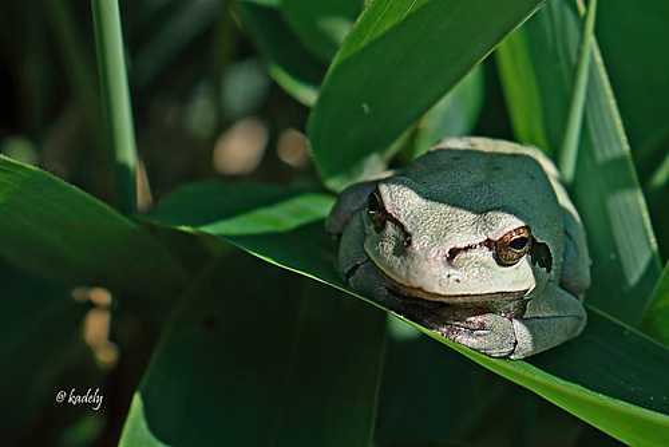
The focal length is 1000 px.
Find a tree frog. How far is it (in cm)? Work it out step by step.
Pixel: (471, 245)
Edge pixels: (337, 202), (586, 285)
Apparent size = sqrt((586 - 337)^2 + (285 - 202)^2) = 262 px
Physical size: about 2.6 cm
Depth = focal length * physical size / apparent size = 1000 * 2.6 / 262 = 9.9 cm
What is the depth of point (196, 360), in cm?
10.2
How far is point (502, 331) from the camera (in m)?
0.10
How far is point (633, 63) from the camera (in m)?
0.11
